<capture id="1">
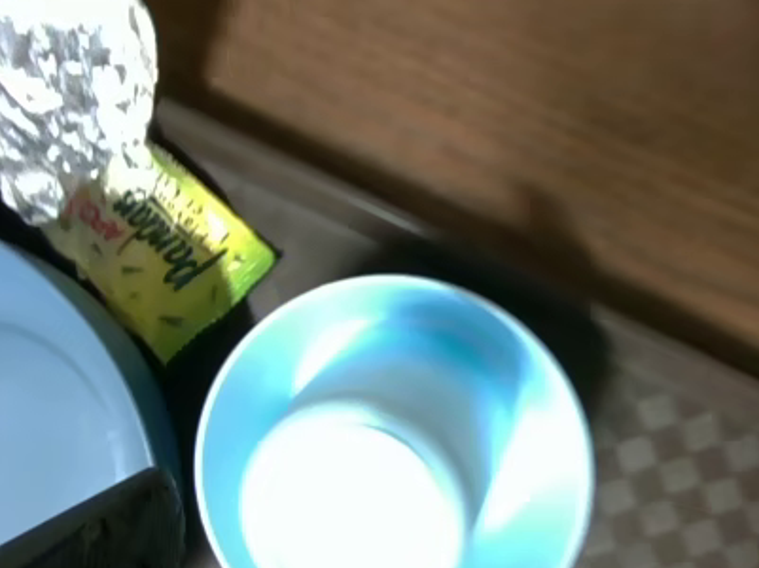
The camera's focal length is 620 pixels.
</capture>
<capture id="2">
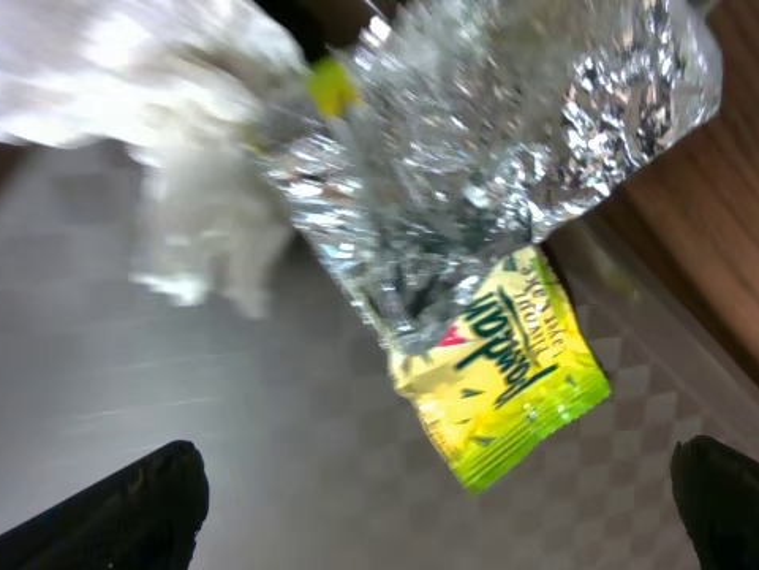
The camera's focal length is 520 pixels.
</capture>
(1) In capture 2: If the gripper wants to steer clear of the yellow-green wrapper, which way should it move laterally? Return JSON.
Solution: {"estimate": "left"}
